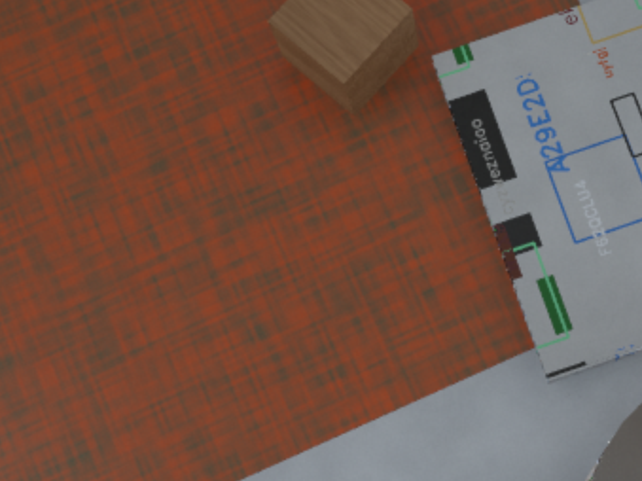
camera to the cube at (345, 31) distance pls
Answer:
~0.590m
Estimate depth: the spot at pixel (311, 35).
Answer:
~0.592m
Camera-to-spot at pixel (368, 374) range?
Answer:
~0.599m
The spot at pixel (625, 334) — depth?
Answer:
~0.579m
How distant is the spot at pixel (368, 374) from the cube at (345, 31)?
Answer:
~0.137m
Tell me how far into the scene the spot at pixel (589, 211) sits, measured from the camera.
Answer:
~0.592m
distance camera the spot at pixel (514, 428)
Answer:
~0.587m
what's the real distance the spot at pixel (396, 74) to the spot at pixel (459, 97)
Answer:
~0.032m
